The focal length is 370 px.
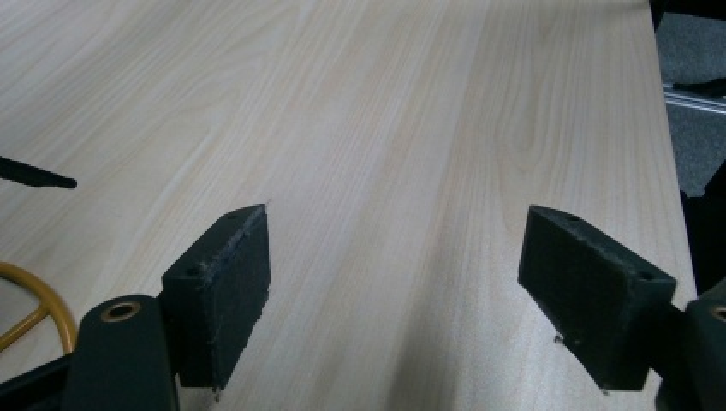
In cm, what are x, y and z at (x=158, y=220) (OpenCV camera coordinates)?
(-9.3, 0.6, 16.7)

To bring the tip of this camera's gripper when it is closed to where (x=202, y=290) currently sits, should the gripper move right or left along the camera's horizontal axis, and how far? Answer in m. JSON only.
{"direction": "left", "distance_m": 0.038}

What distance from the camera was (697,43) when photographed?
1.33m

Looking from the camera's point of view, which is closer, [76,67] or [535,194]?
[535,194]

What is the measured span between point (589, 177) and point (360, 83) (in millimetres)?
131

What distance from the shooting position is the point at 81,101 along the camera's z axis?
0.694ft

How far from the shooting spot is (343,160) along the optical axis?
0.607 ft

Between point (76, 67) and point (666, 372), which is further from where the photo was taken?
point (76, 67)

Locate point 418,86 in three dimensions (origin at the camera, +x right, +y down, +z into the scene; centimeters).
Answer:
(3.2, -6.9, 21.4)

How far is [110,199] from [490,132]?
190 millimetres

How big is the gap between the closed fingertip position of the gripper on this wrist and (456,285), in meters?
0.05

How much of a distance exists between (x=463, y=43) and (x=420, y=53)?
0.03 metres

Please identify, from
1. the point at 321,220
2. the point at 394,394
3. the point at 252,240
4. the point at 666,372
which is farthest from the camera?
the point at 321,220

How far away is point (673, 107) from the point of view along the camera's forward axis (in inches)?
43.78

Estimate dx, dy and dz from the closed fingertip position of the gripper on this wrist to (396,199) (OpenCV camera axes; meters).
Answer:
(0.006, -0.010, 0.058)

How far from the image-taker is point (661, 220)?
0.16 meters

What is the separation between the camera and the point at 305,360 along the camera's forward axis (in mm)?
133

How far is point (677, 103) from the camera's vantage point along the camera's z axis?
112.0 centimetres

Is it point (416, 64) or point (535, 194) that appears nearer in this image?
point (535, 194)

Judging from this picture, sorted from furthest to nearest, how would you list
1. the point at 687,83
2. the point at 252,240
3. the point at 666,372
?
the point at 687,83
the point at 252,240
the point at 666,372

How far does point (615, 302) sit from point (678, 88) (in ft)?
4.95

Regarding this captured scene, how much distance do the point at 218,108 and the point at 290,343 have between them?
137 millimetres

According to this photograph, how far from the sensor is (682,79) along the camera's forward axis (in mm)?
1225

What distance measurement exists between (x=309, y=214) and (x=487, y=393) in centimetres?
9.9

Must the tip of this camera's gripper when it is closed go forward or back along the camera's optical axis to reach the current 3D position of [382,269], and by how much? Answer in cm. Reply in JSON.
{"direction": "forward", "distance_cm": 3.9}

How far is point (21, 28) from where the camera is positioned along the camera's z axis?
25.3 cm

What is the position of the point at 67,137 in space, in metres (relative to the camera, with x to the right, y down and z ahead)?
(-0.157, -0.036, 0.196)
